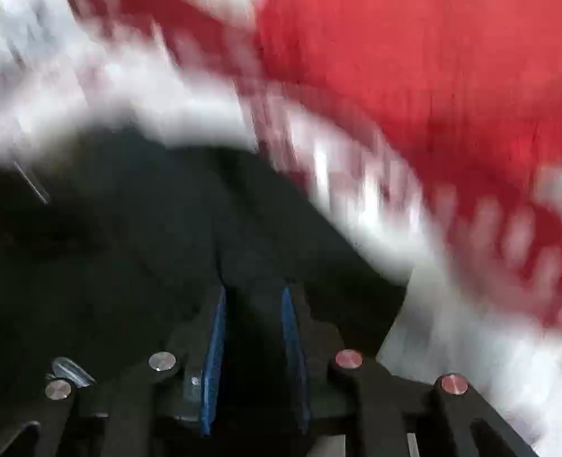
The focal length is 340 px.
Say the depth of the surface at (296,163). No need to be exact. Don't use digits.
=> Twenty-one centimetres
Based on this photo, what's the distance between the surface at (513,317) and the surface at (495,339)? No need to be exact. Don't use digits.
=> Two centimetres
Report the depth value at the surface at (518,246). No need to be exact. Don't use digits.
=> Eighteen centimetres
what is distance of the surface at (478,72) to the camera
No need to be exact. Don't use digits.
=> Twenty-one centimetres
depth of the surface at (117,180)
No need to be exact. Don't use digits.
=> Seventeen centimetres
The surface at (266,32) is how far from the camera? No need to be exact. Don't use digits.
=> Twenty-nine centimetres
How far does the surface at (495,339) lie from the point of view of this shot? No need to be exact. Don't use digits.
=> Fifteen centimetres
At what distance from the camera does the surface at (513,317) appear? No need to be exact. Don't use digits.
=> Sixteen centimetres
